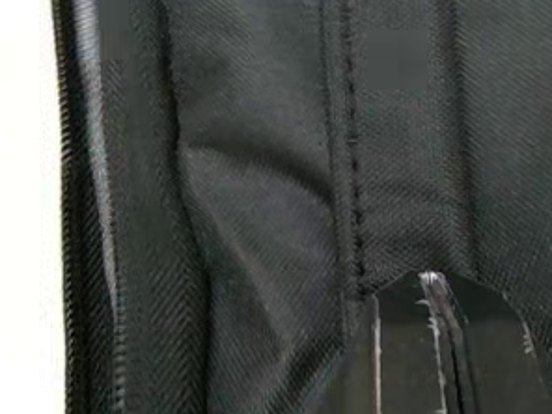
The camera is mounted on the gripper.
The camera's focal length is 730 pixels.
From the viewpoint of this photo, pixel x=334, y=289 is 10.0 cm away.
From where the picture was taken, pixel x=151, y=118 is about 11.8 cm away.
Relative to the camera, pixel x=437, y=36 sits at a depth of 11.1 cm.
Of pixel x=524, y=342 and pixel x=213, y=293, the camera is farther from pixel x=213, y=293.
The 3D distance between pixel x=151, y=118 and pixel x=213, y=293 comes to 3.0 cm.
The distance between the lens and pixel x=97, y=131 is 12.0 cm.
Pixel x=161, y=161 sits 11.6 cm from the camera.
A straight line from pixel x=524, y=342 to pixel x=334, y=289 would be 3.4 cm long.
